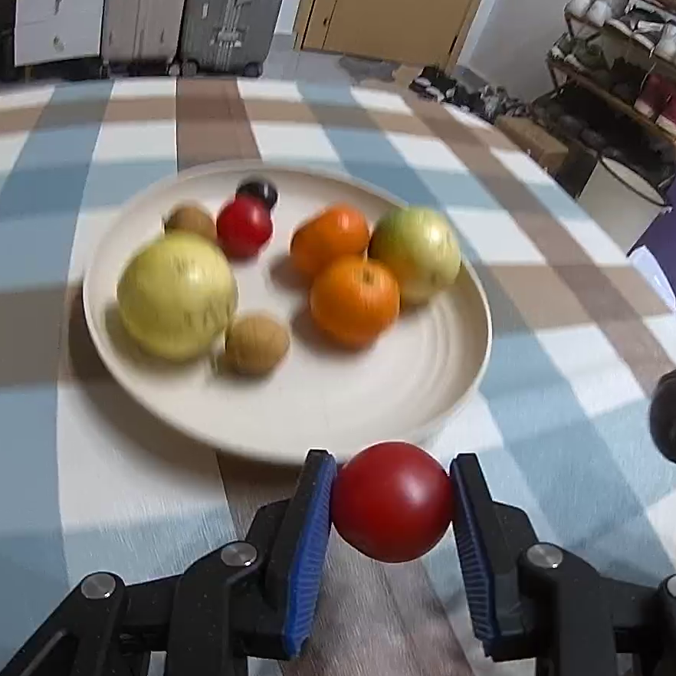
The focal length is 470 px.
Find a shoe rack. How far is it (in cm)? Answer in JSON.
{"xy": [657, 63], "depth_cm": 123.7}
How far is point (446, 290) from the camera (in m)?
0.278
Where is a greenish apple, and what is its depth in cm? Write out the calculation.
Position in the image: (416, 252)
Edge pixels: (390, 211), (443, 290)
Size in the image = √((443 - 390)² + (290 - 211)²) = 95 px
True size ≈ 5.2 cm
Distance = focal length · true size / size in the image = 470 · 5.2 / 95 = 25.7 cm
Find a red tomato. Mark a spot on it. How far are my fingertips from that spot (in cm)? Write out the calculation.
Where the fingertips would meet: pixel (392, 467), depth ≈ 13.1 cm
Red tomato: pixel (392, 501), depth ≈ 10.8 cm
Forward = object depth - fingertip depth = 10.8 - 13.1 = -2.3 cm
Right of the fingertips ≈ 0.0 cm
Down from the fingertips ≈ 0.3 cm
Total distance = √(forward² + right² + down²) = √((-2.3)² + 0.0² + 0.3²) = 2.3 cm
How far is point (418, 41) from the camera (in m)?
2.484
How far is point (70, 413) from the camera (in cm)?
16.9
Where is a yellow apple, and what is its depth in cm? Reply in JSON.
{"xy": [176, 296], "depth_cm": 17.4}
